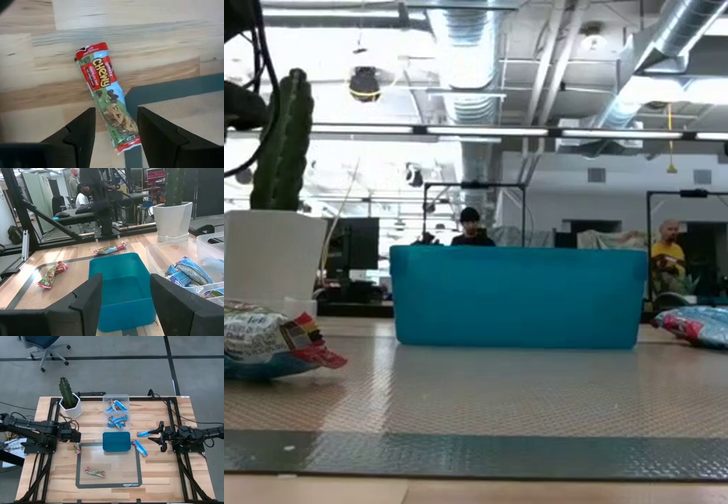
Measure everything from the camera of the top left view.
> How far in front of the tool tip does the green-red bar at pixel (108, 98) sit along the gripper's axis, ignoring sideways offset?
roughly 7.4 centimetres
